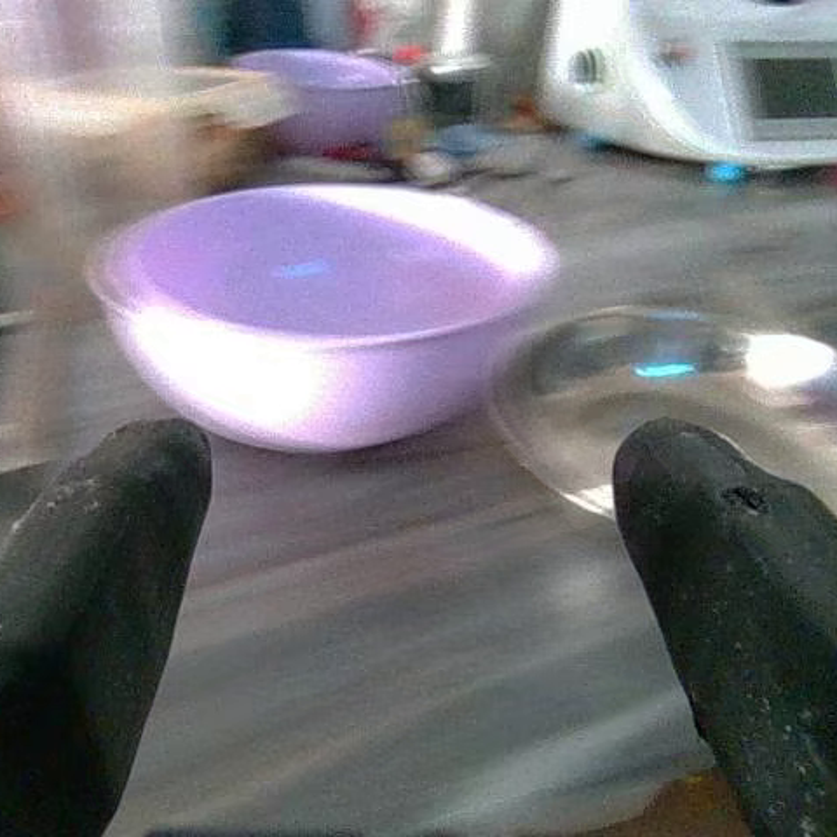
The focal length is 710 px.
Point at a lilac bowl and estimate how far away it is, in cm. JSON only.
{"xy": [304, 318], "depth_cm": 28.8}
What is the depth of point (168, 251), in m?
0.264
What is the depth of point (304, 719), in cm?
16.9
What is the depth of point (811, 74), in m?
0.563
